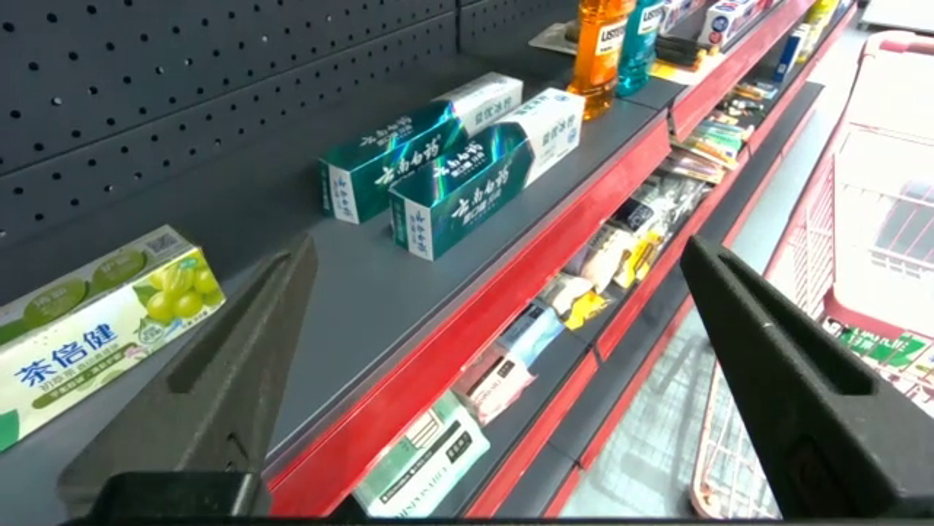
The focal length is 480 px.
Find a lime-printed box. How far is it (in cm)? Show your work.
Position in the image: (85, 328)
Edge pixels: (56, 281), (117, 376)
Size in the image = √((117 - 56)² + (376 - 281)²) = 113 px
Physical size ≈ 6.2 cm
Depth = focal length · physical size / size in the image = 480 · 6.2 / 113 = 26.3 cm
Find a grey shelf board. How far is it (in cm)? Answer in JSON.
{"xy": [241, 203], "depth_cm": 40.8}
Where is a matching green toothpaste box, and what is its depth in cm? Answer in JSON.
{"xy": [371, 161], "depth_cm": 35.8}
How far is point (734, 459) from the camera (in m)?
1.17
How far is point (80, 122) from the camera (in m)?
0.37
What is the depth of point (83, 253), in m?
0.36
